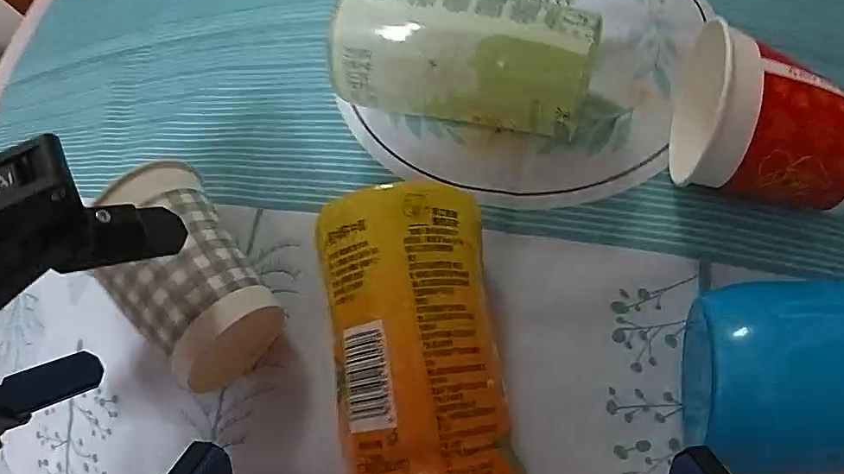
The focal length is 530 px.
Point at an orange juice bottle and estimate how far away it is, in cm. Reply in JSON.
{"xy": [416, 386], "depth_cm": 16.1}
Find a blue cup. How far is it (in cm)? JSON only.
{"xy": [823, 376], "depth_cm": 13.9}
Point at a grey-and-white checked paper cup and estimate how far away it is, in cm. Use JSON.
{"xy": [189, 274], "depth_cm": 19.3}
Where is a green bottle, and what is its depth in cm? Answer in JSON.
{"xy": [470, 56], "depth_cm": 18.8}
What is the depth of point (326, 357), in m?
0.23
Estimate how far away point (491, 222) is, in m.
0.23
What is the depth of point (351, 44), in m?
0.20
